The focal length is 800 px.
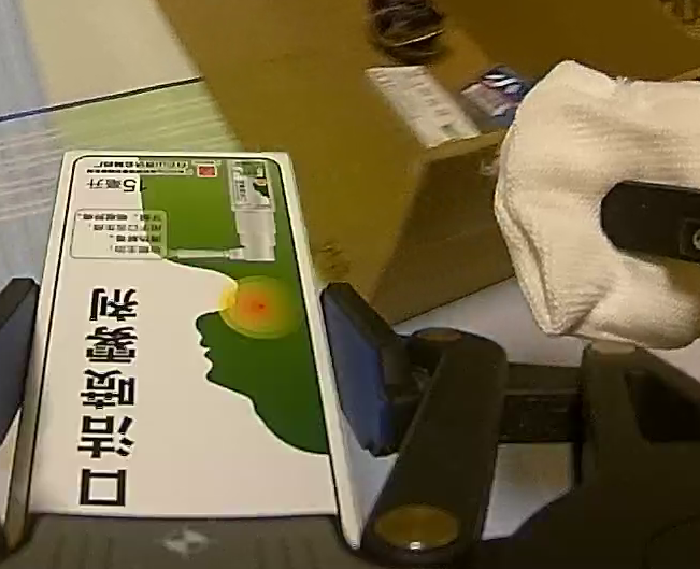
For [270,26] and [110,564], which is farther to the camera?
[270,26]

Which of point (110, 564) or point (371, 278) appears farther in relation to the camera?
point (371, 278)

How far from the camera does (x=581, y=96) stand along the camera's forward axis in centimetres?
22.7

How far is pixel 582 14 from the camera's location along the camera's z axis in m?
0.47

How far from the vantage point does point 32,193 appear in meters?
0.41

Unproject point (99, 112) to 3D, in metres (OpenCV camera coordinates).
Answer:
(-0.150, -0.102, 0.459)

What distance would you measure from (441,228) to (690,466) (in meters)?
0.28

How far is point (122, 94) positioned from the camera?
47.1cm

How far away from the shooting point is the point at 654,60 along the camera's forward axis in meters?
0.43

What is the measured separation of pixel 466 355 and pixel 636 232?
12.9 cm

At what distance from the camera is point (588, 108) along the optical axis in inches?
8.83

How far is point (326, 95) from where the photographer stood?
352 mm

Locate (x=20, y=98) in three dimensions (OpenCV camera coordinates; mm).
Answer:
(-199, -110, 449)

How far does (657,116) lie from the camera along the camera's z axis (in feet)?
0.70

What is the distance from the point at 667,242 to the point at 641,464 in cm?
14.5

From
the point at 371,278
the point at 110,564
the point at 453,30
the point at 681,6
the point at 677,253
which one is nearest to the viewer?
the point at 110,564

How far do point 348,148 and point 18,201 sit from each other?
187 millimetres

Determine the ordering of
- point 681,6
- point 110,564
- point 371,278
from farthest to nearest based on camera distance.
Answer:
point 681,6
point 371,278
point 110,564

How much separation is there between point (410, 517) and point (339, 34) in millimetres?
516

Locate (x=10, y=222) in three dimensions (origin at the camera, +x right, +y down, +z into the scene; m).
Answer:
(-0.179, -0.029, 0.398)

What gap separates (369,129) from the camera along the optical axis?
0.33 metres

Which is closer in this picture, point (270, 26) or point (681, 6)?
point (270, 26)
